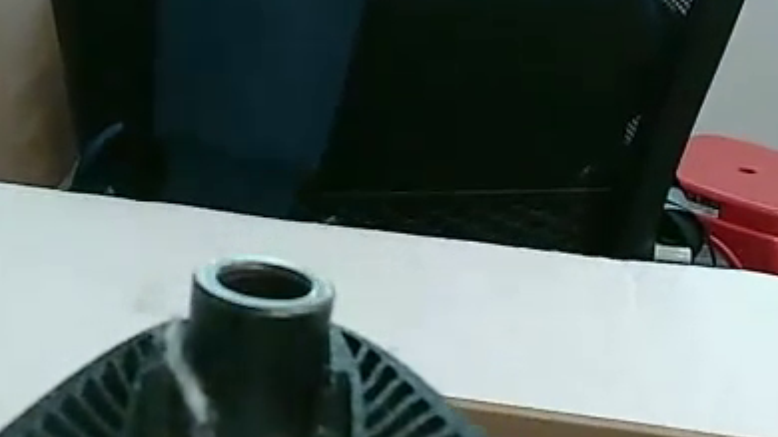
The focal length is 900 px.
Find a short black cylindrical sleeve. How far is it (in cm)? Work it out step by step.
Location: (254, 414)
Edges: (181, 401), (323, 407)
Span in the image = √((323 − 181)² + (407 − 401)²) = 142 px
True span ≈ 2.0 cm
Distance from the camera = focal length × true span / span in the image = 900 × 2.0 / 142 = 12.7 cm
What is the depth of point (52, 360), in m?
0.383
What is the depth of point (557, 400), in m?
0.374
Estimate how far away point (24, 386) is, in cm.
36.7
